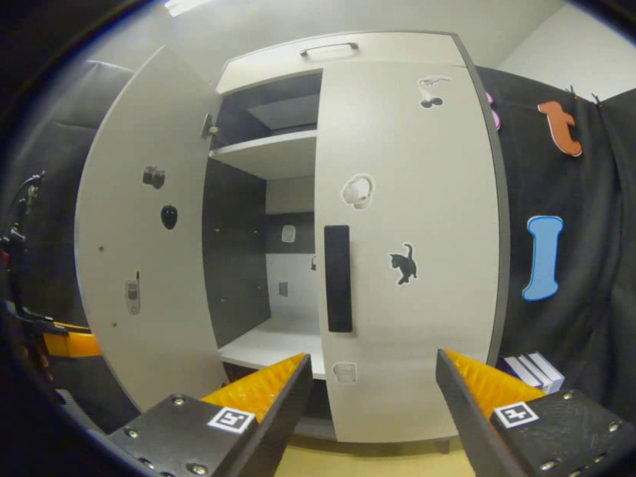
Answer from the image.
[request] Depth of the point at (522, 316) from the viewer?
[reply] In this image, the depth of the point at (522, 316) is roughly 21.6 inches.
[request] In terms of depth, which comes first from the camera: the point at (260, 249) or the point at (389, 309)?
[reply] Weighing the point at (260, 249) against the point at (389, 309) for camera distance, the nearer is the point at (389, 309).
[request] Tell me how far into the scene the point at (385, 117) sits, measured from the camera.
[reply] The distance from the camera to the point at (385, 117) is 12.5 inches.
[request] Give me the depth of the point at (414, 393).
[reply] Along the camera's viewing axis, the point at (414, 393) is 11.5 inches out.
